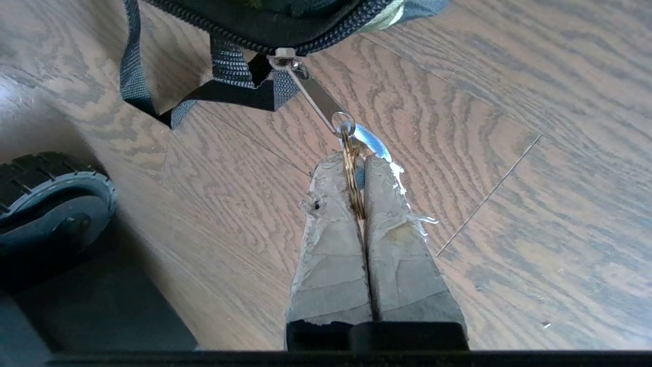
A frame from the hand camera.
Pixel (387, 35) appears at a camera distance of 23.6 cm.
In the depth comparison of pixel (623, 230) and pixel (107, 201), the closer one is pixel (623, 230).
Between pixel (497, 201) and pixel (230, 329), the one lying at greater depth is pixel (230, 329).
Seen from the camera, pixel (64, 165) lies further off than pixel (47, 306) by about 5.9 cm.
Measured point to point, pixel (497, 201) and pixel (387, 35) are 14.9 cm apart.
